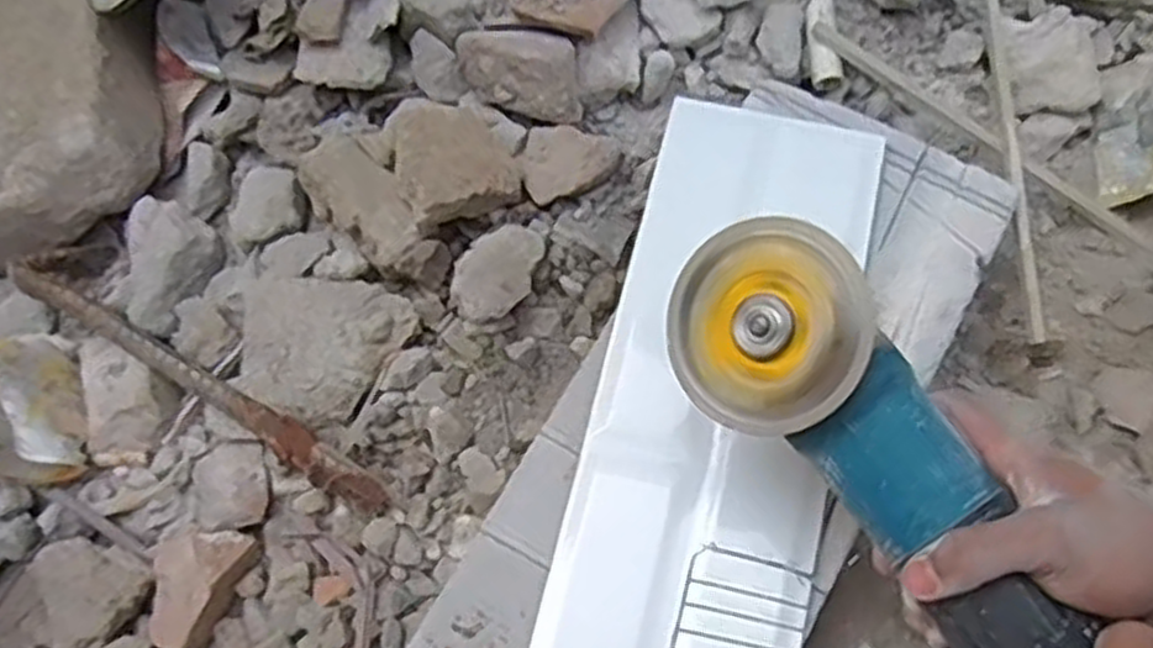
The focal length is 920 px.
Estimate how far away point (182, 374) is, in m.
0.614
